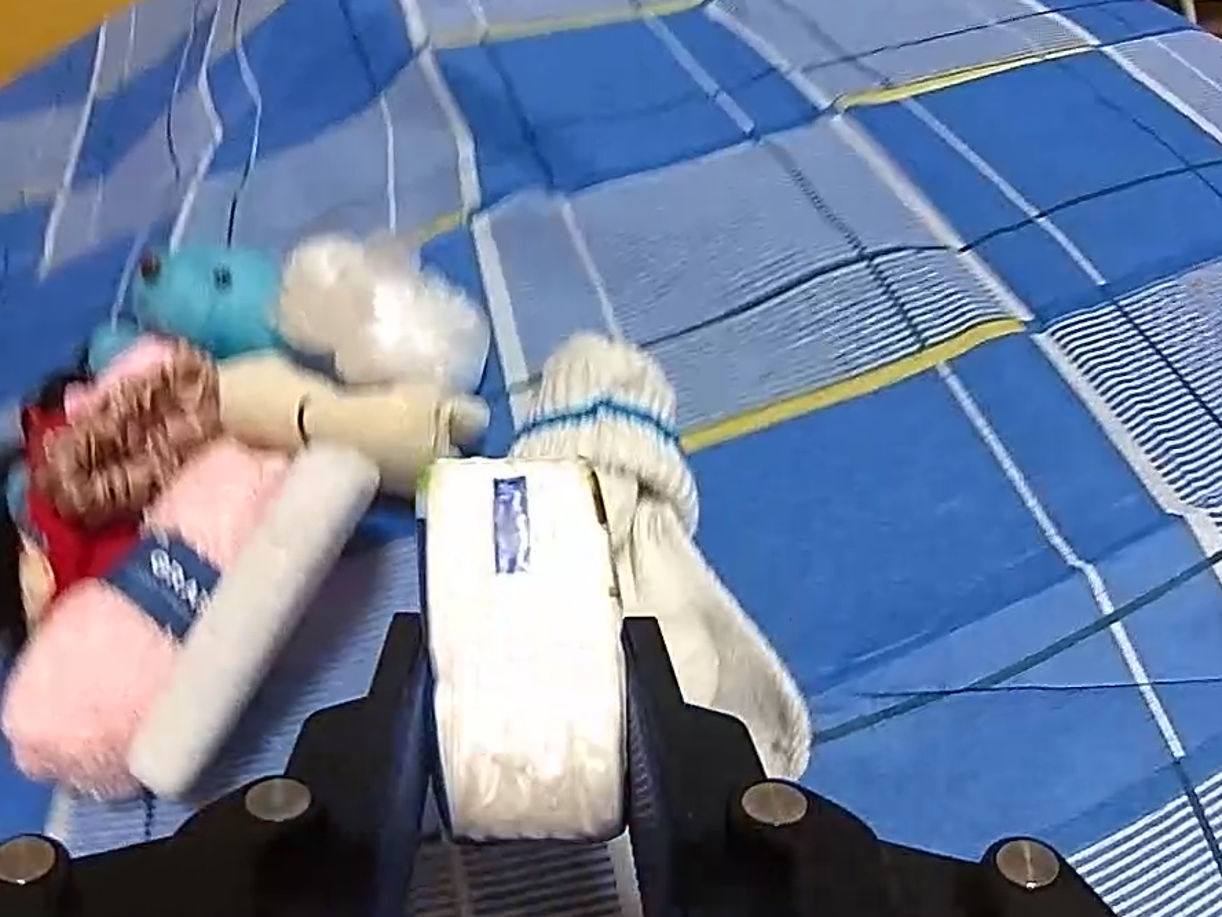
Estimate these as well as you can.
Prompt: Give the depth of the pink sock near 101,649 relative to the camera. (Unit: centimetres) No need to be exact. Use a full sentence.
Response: In this image, the depth of the pink sock near 101,649 is roughly 21cm.

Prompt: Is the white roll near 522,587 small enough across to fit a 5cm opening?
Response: Yes.

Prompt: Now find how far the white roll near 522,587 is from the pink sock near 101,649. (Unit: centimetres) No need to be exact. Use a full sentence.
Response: Going straight from the pink sock near 101,649 to the white roll near 522,587 covers 15cm.

